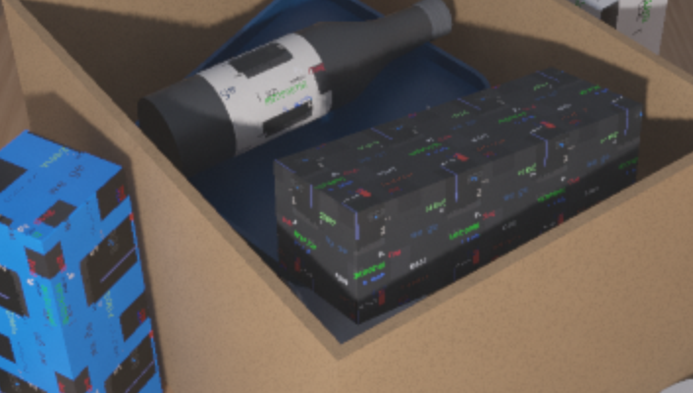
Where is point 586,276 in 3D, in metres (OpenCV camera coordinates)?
(0.129, 0.042, 0.665)

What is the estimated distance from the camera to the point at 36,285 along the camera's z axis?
0.679 meters

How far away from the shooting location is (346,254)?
0.616 metres

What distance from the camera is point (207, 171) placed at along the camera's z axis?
2.714 ft

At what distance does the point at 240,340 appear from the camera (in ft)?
2.215

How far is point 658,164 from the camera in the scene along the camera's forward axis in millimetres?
779

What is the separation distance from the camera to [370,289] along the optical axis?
625 mm

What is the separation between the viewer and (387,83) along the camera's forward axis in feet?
2.834

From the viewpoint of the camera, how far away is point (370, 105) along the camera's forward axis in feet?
2.801

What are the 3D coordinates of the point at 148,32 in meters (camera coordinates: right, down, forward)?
(-0.148, -0.122, 0.898)

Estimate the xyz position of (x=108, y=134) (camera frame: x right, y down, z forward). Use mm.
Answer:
(-144, -37, 731)

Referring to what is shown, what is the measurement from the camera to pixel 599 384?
746 millimetres
